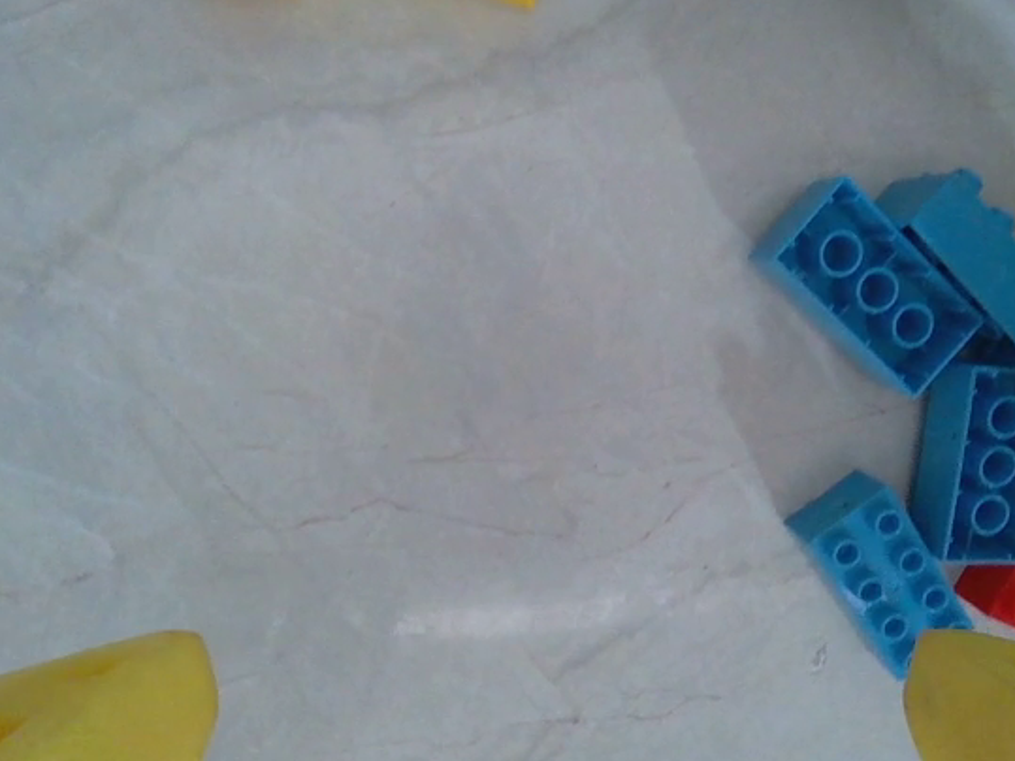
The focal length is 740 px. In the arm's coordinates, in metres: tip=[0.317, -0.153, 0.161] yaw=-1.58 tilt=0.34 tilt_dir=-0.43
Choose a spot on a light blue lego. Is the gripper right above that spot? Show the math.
Light blue lego: pixel (859, 537)
Spot straight below the gripper: (491, 438)
Offset right in the picture ≈ 0.113 m
Offset up in the picture ≈ -0.032 m
Picture right, in the arm's axes = (cos(yaw), sin(yaw)) = (cos(-1.58), sin(-1.58)) = (-0.009, -1.000)
Picture up, in the arm's axes = (-sin(yaw), cos(yaw)) = (1.000, -0.009)
Move = offset right × picture right + offset up × picture up = 0.113 × (-0.009, -1.000) + (-0.032) × (1.000, -0.009) = (-0.033, -0.113) m
Target = tip + move = (0.317, -0.153) + (-0.033, -0.113) = (0.284, -0.266) m
Length of the move = √((-0.033)² + (-0.113)²) = 0.118 m
Lined up (within 0.02 m)? 0.118 ≥ 0.02, so no
